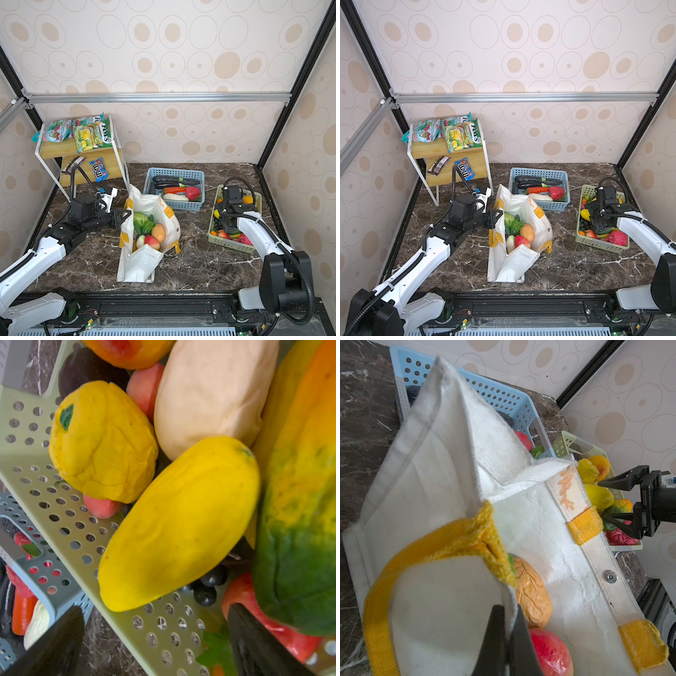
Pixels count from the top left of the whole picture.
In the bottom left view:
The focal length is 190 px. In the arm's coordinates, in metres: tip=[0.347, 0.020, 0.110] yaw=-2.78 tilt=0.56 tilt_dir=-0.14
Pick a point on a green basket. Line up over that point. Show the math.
Green basket: pixel (68, 517)
Where the gripper would land: (164, 600)
Offset right in the picture: about -0.109 m
Offset up in the picture: about 0.025 m
Picture right, in the arm's axes = (cos(yaw), sin(yaw)) = (cos(-2.78), sin(-2.78)) = (-0.935, -0.354)
Picture up, in the arm's axes = (-sin(yaw), cos(yaw)) = (0.354, -0.935)
Move = offset right * picture right + offset up * picture up = -0.109 * (-0.935, -0.354) + 0.025 * (0.354, -0.935) = (0.111, 0.015) m
Target = tip + move = (0.347, 0.020) + (0.111, 0.015) = (0.458, 0.035) m
Length of the move = sqrt(0.111^2 + 0.015^2) = 0.112 m
Already lined up (within 0.02 m)? 0.112 >= 0.02, so no
